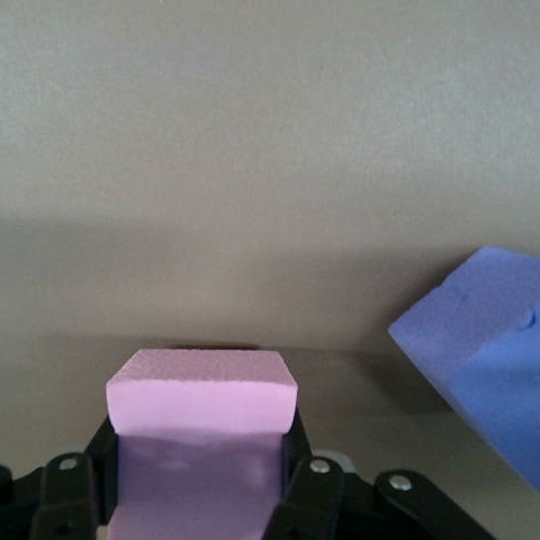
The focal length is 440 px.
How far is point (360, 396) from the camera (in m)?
0.211
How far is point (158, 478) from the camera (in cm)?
12.9
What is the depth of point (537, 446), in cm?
15.0
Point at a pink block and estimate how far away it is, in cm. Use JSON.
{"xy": [200, 419], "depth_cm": 12.8}
